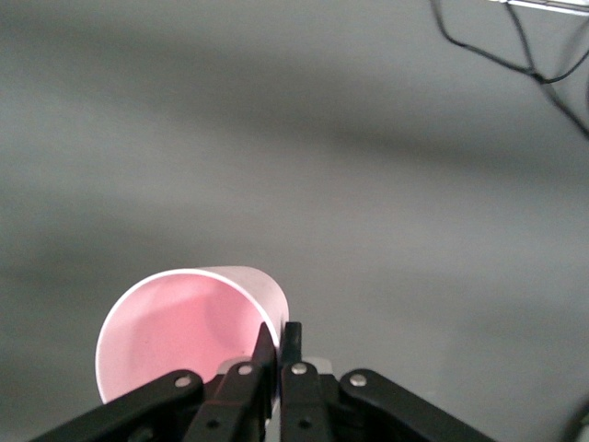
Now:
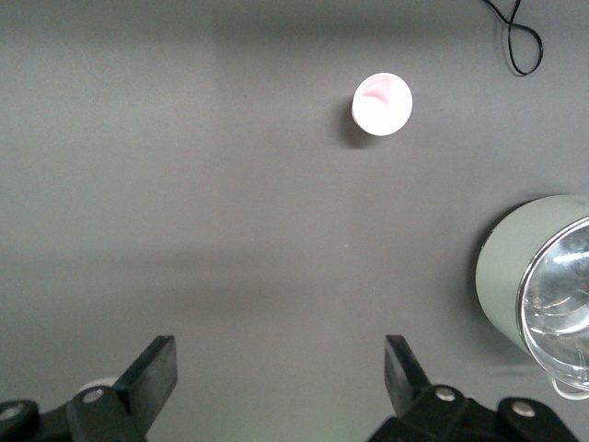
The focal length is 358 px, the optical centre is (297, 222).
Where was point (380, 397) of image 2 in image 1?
out of view
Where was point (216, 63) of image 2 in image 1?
[329, 172]
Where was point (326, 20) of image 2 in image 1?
[464, 147]
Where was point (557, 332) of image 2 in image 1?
out of view
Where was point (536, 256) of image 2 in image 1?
out of view
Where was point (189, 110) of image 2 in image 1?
[285, 219]
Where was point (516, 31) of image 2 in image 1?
out of view
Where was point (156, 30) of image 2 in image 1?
[267, 123]
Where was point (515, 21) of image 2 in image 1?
out of view
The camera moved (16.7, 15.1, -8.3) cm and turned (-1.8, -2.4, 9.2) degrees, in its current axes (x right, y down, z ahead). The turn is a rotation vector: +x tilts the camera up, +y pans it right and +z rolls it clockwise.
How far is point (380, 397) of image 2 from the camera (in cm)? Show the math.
In image 1: out of view, so can't triangulate
Depth ≈ 63.3 cm
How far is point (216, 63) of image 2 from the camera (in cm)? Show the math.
In image 1: (329, 172)
Lens distortion: small
With the camera's turn undone = (329, 172) rotated by (1.8, 2.4, -9.2) degrees = (335, 155)
Shift in x = 335 - 216 = 119 px
Pixels from centre = 335 - 297 = 38 px
Depth = (focal length × move right - pixels from centre × move ahead) / shift = (358 × 16.7 - 38 × (-8.3)) / 119 = (5978.6 - (-315.4)) / 119 = 6294 / 119 = 52.9 cm
